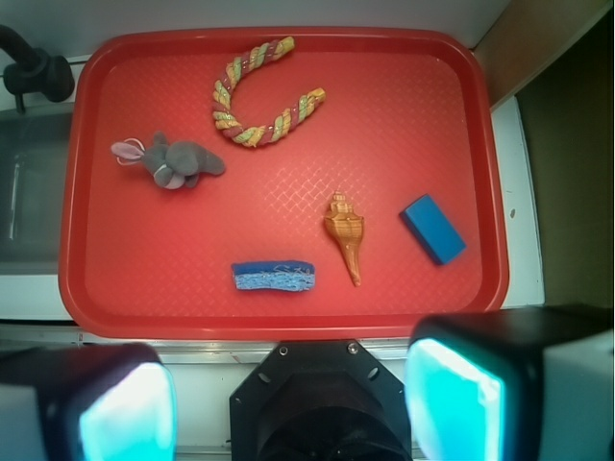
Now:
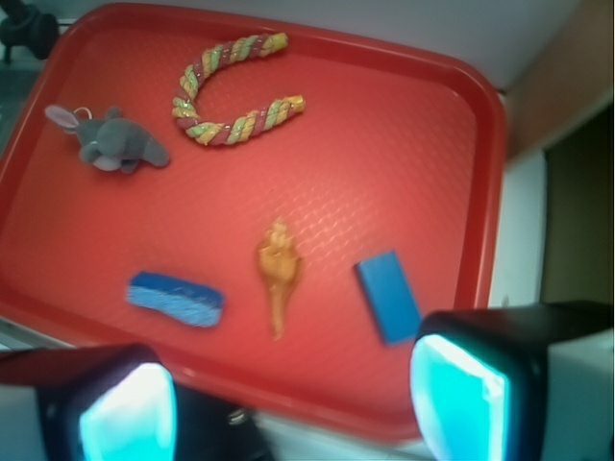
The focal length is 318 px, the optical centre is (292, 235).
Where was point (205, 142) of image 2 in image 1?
[253, 145]
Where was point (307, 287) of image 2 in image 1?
[368, 240]
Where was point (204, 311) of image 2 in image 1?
[302, 278]
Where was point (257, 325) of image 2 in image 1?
[339, 279]
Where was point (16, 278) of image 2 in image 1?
[116, 303]
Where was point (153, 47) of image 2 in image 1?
[173, 70]
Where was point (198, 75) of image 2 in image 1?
[228, 88]
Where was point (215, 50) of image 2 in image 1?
[236, 63]
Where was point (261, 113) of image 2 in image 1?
[294, 110]
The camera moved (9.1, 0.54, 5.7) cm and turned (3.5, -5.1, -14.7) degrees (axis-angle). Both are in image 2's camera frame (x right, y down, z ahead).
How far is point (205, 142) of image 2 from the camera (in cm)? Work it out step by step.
In image 1: (253, 145)
Lens distortion: small
Corrected for the turn = (253, 145) rotated by (-3.5, 5.1, 14.7) degrees = (303, 163)
Parallax in x = 303 − 205 = 98 px
Pixels from centre = 303 − 292 = 11 px
Depth = (focal length × move right − pixels from centre × move ahead) ÷ parallax = (318 × 9.1 − 11 × 5.7) ÷ 98 = (2893.8 − 62.7) ÷ 98 = 2831.1 ÷ 98 = 28.9 cm
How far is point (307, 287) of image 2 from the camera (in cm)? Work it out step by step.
In image 1: (368, 240)
Lens distortion: small
Corrected for the turn = (368, 240) rotated by (-3.5, 5.1, 14.7) degrees = (392, 283)
Parallax in x = 392 − 307 = 85 px
Pixels from centre = 392 − 292 = 100 px
Depth = (focal length × move right − pixels from centre × move ahead) ÷ parallax = (318 × 9.1 − 100 × 5.7) ÷ 85 = (2893.8 − 570) ÷ 85 = 2323.8 ÷ 85 = 27.3 cm
